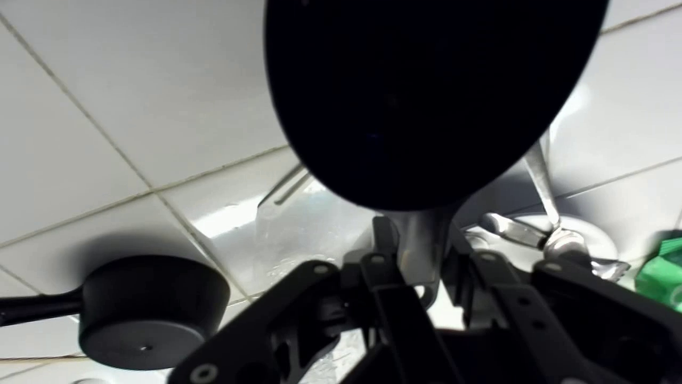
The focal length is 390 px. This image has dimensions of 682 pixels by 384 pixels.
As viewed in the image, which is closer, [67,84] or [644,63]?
[67,84]

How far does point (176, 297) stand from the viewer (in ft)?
0.772

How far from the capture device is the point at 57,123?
18.1 cm

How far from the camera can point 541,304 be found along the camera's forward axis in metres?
0.097

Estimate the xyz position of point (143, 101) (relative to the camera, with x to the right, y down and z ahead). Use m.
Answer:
(-0.093, -0.043, 0.181)

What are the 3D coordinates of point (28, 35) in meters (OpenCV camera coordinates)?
(-0.126, -0.064, 0.157)

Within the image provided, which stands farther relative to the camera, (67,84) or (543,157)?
(543,157)

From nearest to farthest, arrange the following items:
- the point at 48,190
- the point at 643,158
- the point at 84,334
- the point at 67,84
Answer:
1. the point at 67,84
2. the point at 48,190
3. the point at 84,334
4. the point at 643,158

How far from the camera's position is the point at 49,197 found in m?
0.206

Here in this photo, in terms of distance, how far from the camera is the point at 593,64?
20.4cm

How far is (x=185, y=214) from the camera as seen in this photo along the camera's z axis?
0.749 feet

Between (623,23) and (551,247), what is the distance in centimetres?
13.6

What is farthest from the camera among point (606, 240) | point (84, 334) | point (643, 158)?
point (606, 240)

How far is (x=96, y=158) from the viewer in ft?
0.642

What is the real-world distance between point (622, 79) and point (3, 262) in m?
0.366

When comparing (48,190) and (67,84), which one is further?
(48,190)

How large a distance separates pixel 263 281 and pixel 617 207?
262 mm

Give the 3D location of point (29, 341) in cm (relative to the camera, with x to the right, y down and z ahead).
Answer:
(-22.6, 10.5, 28.0)

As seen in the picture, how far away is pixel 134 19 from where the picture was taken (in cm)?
15.9

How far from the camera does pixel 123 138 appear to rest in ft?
0.629

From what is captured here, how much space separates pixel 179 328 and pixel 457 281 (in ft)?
0.563

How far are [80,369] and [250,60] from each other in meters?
0.296
